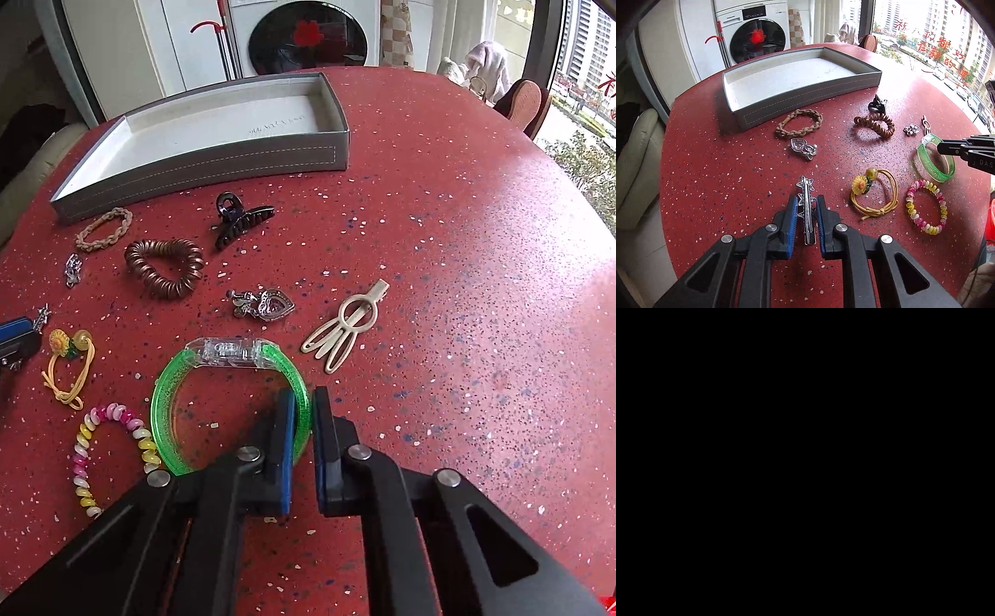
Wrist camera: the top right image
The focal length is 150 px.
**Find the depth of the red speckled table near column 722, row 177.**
About 152 mm.

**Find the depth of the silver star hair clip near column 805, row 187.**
About 132 mm.

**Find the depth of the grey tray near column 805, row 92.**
About 191 mm.

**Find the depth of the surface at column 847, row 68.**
About 301 mm.

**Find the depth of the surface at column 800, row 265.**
About 105 mm.

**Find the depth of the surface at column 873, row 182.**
About 145 mm.

